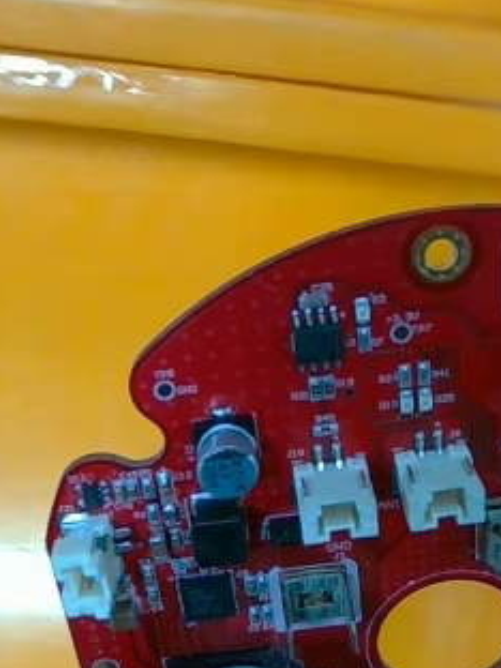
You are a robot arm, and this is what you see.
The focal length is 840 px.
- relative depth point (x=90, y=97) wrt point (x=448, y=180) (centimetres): -7.1
